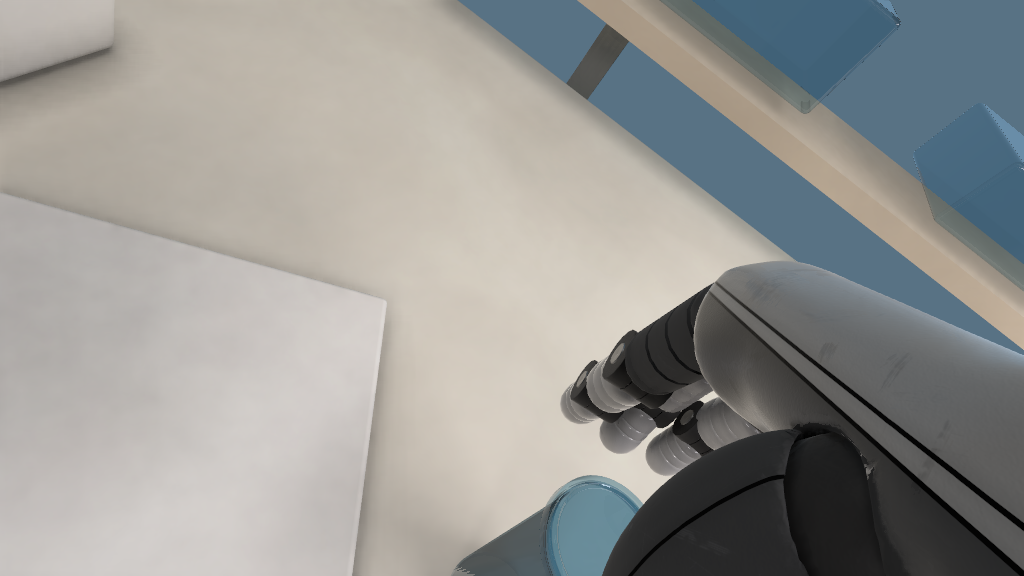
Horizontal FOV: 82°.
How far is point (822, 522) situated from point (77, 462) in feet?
1.183

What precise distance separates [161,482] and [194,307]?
0.117 meters

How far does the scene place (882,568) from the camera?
0.268ft

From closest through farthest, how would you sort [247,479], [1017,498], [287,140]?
1. [1017,498]
2. [247,479]
3. [287,140]

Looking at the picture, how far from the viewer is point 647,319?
65.9 cm

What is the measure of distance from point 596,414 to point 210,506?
0.229 m

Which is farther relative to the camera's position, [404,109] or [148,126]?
[404,109]

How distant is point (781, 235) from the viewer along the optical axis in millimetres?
1171

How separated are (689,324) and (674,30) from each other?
2.336 feet

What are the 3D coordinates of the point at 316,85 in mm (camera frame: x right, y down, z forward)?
(-206, -213, 617)

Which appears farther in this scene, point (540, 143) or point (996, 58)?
point (996, 58)

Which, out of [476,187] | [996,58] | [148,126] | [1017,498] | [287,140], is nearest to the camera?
[1017,498]

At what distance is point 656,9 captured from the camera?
31.18 inches

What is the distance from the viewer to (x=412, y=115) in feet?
2.189

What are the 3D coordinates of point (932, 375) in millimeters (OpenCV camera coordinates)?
(62, 13, 86)

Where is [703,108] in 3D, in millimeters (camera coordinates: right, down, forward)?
(354, -332, 1084)

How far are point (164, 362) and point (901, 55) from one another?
1086 mm

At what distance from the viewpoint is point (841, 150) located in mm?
829

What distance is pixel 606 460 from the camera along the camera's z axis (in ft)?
1.684

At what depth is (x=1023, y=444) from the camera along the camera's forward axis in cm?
7.1

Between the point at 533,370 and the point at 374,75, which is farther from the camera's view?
the point at 374,75

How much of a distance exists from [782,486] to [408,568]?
0.345 m

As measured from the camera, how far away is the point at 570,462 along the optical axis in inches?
19.43
